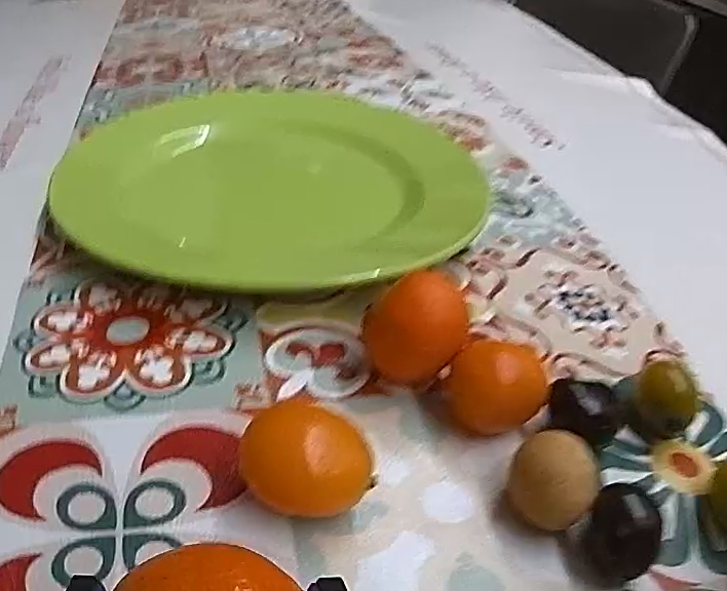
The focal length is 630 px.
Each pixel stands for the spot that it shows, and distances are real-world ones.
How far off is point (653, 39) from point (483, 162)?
0.473m

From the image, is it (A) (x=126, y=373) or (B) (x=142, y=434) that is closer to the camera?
(B) (x=142, y=434)

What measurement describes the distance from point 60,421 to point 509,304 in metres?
0.188

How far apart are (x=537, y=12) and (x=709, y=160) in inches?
19.16

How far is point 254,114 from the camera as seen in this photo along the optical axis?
37.7 centimetres

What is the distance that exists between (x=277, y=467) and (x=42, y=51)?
61.2cm

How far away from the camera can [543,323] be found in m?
0.265

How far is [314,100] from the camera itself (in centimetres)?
39.2

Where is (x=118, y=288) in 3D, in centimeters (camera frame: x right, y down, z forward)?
(-10.1, -0.5, 25.1)

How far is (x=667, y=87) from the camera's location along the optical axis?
2.151 feet

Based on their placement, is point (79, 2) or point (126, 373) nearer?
point (126, 373)

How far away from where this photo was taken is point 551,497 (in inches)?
6.70

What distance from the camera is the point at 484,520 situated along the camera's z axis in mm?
181

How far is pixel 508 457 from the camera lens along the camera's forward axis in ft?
0.664

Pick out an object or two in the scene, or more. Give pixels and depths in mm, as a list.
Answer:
- empty green plate (265, 193): 315 mm

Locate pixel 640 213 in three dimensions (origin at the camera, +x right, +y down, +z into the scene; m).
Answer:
(0.178, -0.059, 0.376)

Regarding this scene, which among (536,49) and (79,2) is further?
(79,2)

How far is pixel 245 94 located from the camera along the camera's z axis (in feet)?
1.283
